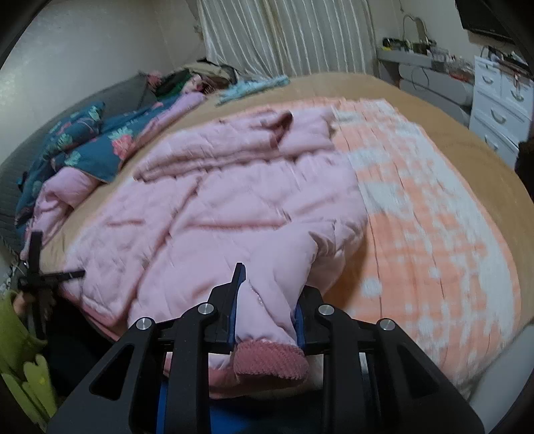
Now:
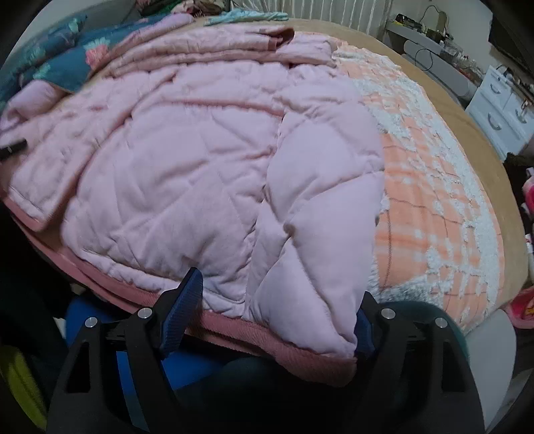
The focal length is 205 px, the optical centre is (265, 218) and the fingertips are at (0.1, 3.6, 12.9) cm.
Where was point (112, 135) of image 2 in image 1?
[158, 252]
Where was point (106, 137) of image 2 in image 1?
[153, 254]
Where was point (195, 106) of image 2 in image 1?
[219, 229]
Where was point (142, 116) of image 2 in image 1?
[179, 237]
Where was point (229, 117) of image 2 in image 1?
[245, 241]
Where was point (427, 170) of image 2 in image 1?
[425, 236]
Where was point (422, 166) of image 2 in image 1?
[419, 233]
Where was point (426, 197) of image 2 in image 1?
[420, 268]
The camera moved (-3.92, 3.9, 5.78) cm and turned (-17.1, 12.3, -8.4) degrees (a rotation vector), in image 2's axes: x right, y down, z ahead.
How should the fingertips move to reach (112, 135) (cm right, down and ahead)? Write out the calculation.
Match in image 1: (158, 252)
Lens distortion: too large to triangulate
Estimated depth ≈ 16.0 cm
Right of the camera ≈ -16.4 cm
Down from the camera ≈ -9.0 cm
Offset = (right, down, depth) - fingertips = (-16.4, -9.0, 16.0) - (0.1, 3.6, 12.9) = (-16.5, -12.6, 3.1) cm
Between the fingers? no
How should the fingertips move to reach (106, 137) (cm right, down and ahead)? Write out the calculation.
Match in image 1: (153, 254)
Lens distortion: too large to triangulate
Estimated depth ≈ 15.8 cm
Right of the camera ≈ -17.1 cm
Down from the camera ≈ -8.8 cm
Offset = (right, down, depth) - fingertips = (-17.1, -8.8, 15.8) - (0.1, 3.6, 12.9) = (-17.2, -12.4, 2.9) cm
Between the fingers? no
